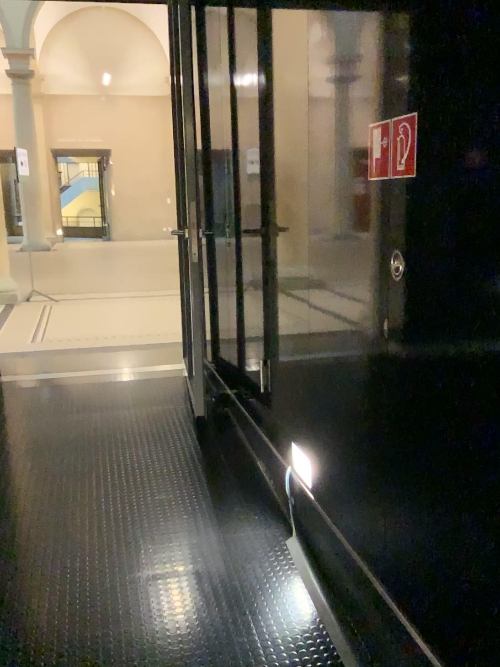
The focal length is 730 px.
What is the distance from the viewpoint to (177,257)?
465cm

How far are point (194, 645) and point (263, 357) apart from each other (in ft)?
6.86

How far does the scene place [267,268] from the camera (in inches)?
161

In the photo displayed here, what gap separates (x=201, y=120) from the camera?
14.7 ft

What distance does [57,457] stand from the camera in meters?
3.83

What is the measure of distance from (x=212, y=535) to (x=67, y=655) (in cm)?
85

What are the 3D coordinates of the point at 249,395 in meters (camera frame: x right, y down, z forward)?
(0.00, 0.36, 4.22)

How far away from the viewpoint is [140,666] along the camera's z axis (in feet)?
7.30

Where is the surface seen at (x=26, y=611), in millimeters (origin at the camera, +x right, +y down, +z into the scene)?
(-766, 953, 2501)

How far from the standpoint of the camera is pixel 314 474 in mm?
2875

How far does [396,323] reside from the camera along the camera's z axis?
1.92 metres

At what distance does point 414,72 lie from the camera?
5.62ft

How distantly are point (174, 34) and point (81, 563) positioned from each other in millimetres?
2763

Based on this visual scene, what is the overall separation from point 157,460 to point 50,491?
1.96 ft

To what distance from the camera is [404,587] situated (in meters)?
2.05

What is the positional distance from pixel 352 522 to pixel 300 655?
45cm

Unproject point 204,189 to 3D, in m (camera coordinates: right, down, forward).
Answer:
(-0.28, -0.89, 4.55)

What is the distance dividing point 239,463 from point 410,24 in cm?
250
